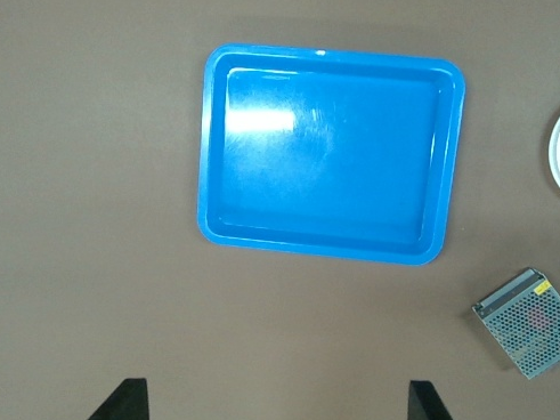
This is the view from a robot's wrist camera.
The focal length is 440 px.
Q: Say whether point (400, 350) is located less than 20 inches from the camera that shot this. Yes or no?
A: No
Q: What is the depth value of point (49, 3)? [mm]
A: Approximately 639 millimeters.
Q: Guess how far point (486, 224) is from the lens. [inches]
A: Its depth is about 23.3 inches.
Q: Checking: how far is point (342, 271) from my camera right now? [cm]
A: Point (342, 271) sits about 62.4 centimeters away.
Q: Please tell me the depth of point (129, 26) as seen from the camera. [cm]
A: About 62.7 centimeters from the camera.
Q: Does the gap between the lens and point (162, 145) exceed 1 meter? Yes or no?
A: No
